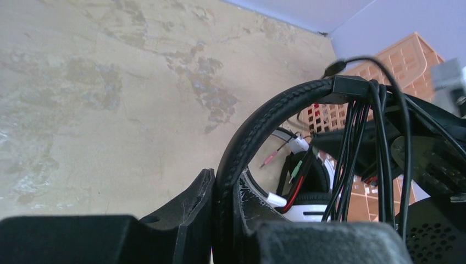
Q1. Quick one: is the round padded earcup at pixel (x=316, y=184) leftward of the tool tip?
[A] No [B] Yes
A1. A

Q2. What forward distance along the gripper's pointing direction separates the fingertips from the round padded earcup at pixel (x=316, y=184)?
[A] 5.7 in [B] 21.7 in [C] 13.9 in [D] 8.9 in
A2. A

